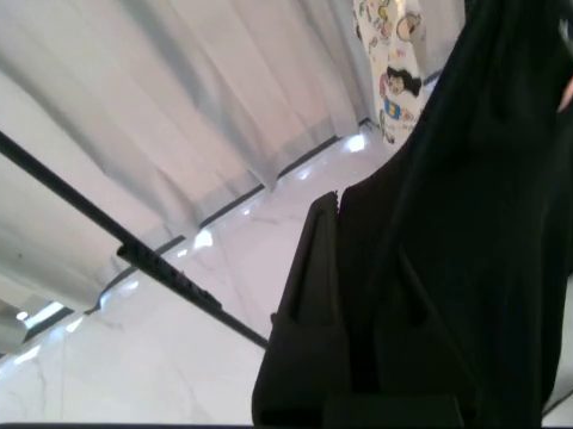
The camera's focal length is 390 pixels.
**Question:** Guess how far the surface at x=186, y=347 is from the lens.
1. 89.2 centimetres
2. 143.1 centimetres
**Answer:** 2.

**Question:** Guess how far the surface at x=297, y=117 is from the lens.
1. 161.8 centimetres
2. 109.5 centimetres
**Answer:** 1.

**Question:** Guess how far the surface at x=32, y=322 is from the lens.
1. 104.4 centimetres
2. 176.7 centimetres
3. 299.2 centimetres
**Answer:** 2.

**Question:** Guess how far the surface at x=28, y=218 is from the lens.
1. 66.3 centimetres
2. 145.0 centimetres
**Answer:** 2.

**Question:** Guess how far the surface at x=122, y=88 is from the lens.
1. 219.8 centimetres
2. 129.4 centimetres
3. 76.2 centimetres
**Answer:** 2.

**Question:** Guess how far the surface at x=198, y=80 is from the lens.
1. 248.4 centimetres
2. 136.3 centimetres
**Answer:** 2.

